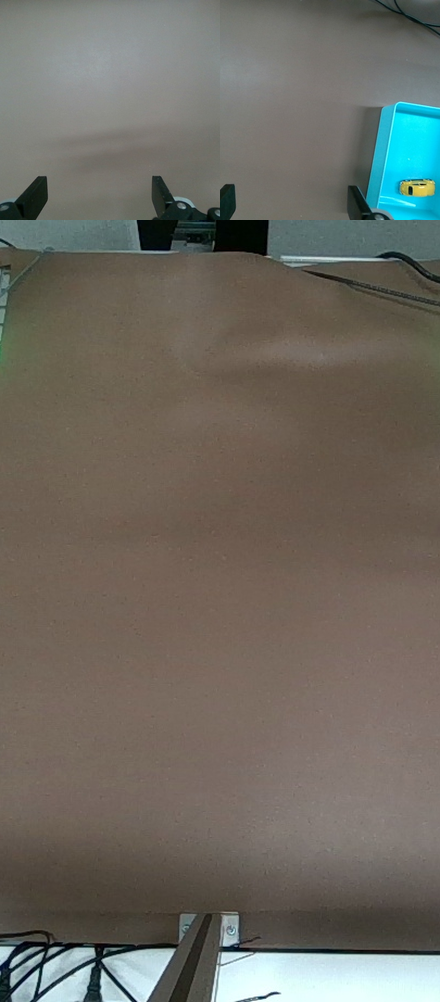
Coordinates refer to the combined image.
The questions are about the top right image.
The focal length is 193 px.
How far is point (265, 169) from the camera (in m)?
0.58
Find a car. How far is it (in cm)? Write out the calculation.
Location: (417, 188)
Endpoints: (399, 187), (435, 187)
Size in pixels = 435 − 399 = 36 px
Actual size ≈ 10.4 cm
Depth = focal length × actual size / size in pixels = 193 × 10.4 / 36 = 55.8 cm
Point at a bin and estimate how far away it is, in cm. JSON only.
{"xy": [384, 148], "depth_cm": 51.5}
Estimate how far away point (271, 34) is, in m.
0.56
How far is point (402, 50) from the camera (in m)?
0.57
